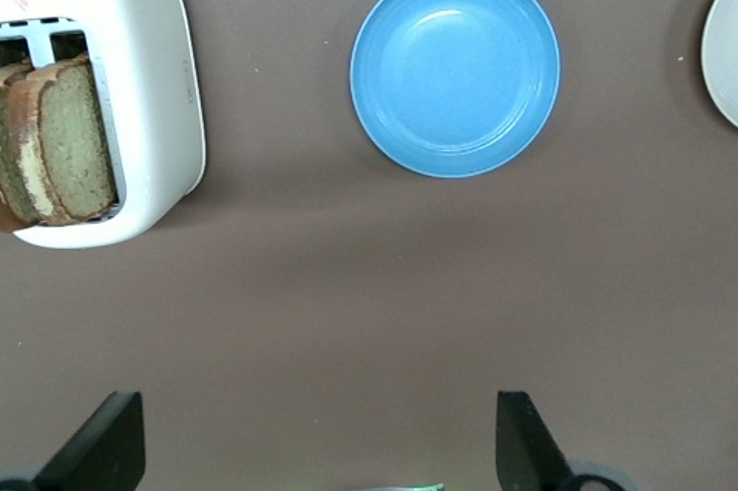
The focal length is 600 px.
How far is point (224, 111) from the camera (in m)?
0.59
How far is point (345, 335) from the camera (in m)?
0.66
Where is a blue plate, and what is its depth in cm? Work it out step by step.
Position in the image: (456, 59)
Opposite edges: (351, 71), (559, 71)
Apparent span = 559 - 351 = 208 px
Physical span ≈ 19.8 cm
Distance from the camera = focal length · physical span / apparent span = 600 · 19.8 / 208 = 57.1 cm
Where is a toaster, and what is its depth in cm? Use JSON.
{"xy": [48, 2], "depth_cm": 41.0}
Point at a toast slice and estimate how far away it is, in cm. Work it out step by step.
Position in the image: (54, 110)
Opposite edges: (42, 68), (76, 222)
Apparent span = √((76 - 42)² + (222 - 68)²) = 158 px
Physical span ≈ 10.5 cm
Distance from the camera = focal length · physical span / apparent span = 600 · 10.5 / 158 = 39.9 cm
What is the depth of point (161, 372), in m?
0.67
